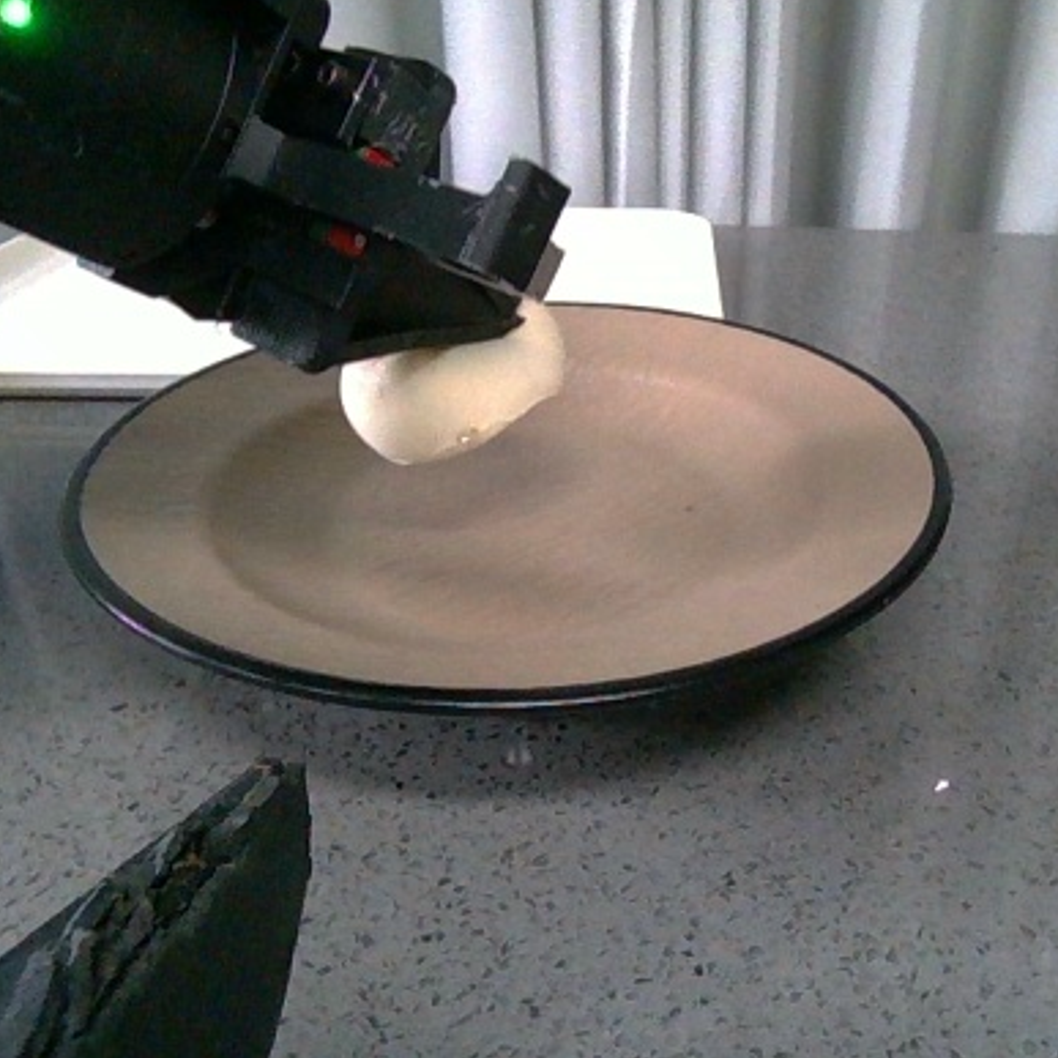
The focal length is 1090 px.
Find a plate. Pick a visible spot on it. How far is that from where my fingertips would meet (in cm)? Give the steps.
Where the fingertips would meet: pixel (723, 793), depth ≈ 10.0 cm
Plate: pixel (725, 496), depth ≈ 31.5 cm
Forward = object depth - fingertip depth = 31.5 - 10.0 = 21.5 cm
Right of the fingertips ≈ 1.7 cm
Down from the fingertips ≈ -3.8 cm
Straight-line distance = √(forward² + right² + down²) = √(21.5² + 1.7² + (-3.8)²) = 21.9 cm
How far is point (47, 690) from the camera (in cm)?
27.3
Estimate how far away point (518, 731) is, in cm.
26.0
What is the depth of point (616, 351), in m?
0.367
